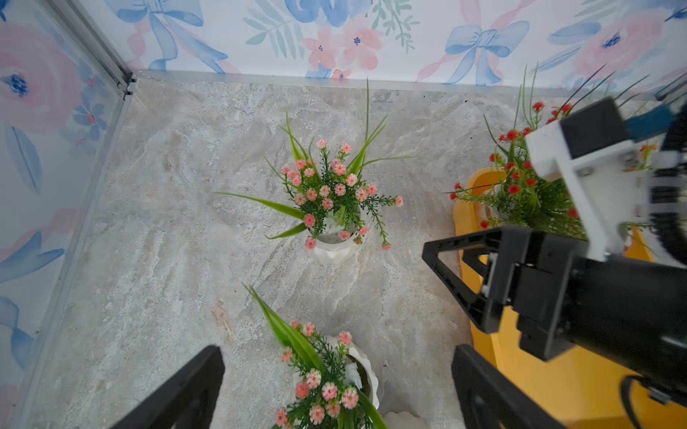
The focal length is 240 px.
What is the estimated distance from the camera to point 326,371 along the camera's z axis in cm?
18.6

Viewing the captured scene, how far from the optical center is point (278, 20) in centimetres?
40.1

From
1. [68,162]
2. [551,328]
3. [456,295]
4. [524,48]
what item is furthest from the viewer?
[524,48]

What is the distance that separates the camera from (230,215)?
0.366 m

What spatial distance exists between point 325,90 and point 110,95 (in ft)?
1.323

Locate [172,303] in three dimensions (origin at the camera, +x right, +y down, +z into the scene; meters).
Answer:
(-0.221, 0.106, 0.319)

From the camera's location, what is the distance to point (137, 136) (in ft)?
1.300

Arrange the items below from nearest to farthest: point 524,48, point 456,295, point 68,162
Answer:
1. point 456,295
2. point 68,162
3. point 524,48

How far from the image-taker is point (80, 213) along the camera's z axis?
1.249 ft

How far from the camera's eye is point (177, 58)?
44.7 centimetres

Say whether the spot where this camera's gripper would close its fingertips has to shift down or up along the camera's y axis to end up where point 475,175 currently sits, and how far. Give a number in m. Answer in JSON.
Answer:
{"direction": "up", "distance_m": 0.107}

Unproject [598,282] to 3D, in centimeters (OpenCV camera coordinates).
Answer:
(14.6, 3.4, 13.5)

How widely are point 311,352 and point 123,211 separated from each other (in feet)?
1.160

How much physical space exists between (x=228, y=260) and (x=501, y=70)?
624 mm

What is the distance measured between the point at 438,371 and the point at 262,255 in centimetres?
28.3

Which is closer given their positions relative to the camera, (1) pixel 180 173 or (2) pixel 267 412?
(2) pixel 267 412

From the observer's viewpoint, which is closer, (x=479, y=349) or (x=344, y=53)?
(x=479, y=349)

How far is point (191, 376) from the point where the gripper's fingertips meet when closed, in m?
0.050

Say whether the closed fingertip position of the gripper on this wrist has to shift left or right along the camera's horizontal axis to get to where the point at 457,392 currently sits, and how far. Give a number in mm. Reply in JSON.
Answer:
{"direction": "right", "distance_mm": 46}

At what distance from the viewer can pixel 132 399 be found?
0.282 m

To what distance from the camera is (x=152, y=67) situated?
18.11 inches

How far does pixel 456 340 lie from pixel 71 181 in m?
0.632

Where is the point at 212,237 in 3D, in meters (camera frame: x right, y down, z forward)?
(-0.184, 0.027, 0.352)

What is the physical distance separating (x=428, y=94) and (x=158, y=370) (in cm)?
60.4

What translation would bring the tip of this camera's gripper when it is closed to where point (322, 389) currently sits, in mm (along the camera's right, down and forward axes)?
(-11, 65, 78)

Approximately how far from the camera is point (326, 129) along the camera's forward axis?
434 mm

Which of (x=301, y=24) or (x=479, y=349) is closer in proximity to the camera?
(x=479, y=349)
